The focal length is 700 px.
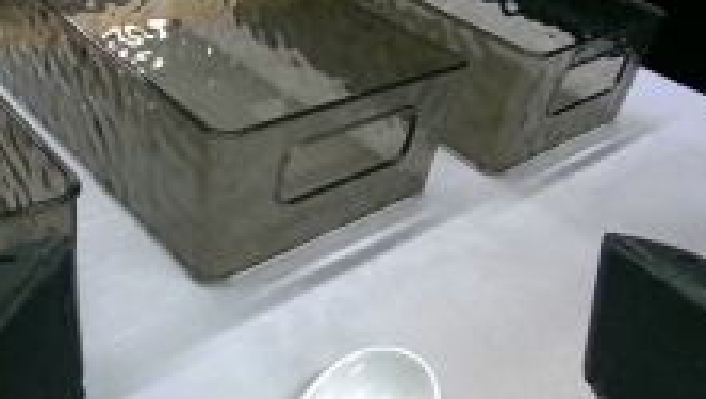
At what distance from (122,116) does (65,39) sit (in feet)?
0.17

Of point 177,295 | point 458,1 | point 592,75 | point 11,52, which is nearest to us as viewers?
point 177,295

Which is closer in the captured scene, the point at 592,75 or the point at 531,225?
the point at 531,225

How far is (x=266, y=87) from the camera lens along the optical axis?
45.2 cm

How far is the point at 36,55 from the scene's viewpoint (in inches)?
13.64

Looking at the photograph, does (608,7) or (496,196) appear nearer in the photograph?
(496,196)

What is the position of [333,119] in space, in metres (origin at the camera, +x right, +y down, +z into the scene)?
(-0.009, -0.033, 0.288)

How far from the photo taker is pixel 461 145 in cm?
42.1

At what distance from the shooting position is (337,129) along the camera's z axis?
11.57 inches

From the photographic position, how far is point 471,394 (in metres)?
0.27

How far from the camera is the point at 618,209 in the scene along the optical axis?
41.3 cm

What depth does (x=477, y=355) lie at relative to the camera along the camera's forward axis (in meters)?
0.29

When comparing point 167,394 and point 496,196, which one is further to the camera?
point 496,196

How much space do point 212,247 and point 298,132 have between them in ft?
0.19

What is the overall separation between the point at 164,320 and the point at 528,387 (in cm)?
14.8

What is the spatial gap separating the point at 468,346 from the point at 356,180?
3.59 inches

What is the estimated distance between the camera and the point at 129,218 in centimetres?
32.0

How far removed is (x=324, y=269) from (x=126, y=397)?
0.364 ft

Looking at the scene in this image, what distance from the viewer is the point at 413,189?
0.38 m

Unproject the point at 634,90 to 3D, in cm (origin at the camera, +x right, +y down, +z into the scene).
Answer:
(21.7, -8.4, 56.9)

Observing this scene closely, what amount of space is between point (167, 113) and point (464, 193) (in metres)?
0.19

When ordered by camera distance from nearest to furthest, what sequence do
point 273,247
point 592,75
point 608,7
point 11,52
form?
point 273,247
point 11,52
point 592,75
point 608,7

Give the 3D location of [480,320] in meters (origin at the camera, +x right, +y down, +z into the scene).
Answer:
(0.055, 0.054, 0.311)
